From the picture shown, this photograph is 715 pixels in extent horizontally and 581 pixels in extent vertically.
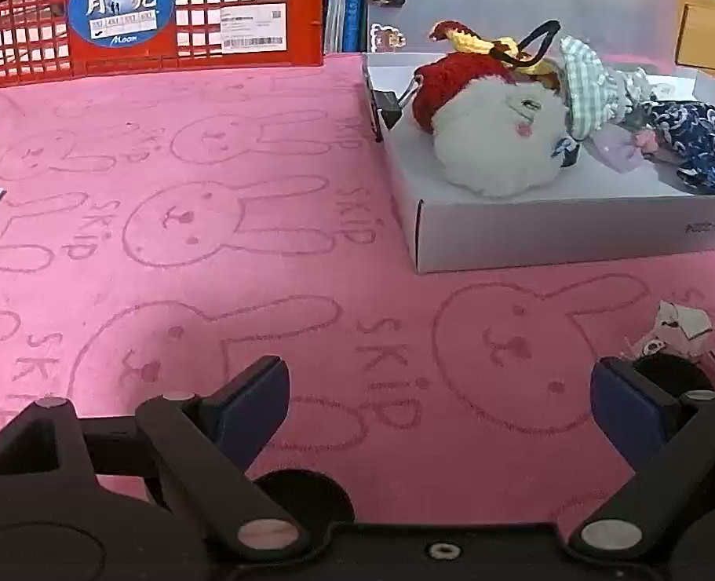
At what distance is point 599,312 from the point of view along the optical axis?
0.744 ft

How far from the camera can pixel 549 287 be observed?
0.784 ft

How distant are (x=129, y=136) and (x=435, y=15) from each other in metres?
0.283

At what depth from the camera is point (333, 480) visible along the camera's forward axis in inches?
6.35

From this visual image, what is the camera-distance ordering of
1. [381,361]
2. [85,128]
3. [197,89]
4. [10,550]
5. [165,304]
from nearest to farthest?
1. [10,550]
2. [381,361]
3. [165,304]
4. [85,128]
5. [197,89]

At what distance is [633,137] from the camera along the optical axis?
0.335m

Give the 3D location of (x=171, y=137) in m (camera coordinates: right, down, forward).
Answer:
(-0.125, -0.097, 0.363)

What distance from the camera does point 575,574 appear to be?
0.178 ft

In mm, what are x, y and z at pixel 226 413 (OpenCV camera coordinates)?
(-25, 23, 107)

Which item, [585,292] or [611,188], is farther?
[611,188]

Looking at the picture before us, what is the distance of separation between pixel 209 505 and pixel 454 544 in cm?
3.1

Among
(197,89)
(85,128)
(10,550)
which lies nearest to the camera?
(10,550)

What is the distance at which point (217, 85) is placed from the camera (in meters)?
0.446

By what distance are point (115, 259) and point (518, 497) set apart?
19.7 centimetres

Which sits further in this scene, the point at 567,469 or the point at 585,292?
the point at 585,292

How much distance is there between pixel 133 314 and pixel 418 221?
0.122 meters

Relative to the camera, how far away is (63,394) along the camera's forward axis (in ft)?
0.624

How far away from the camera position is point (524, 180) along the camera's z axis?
28.6 centimetres

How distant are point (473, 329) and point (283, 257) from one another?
8.9 cm

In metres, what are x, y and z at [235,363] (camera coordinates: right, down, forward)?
(-0.044, 0.027, 0.206)

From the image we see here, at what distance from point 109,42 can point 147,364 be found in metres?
0.392

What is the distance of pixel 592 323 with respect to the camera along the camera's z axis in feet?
0.725

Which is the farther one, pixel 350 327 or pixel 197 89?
pixel 197 89
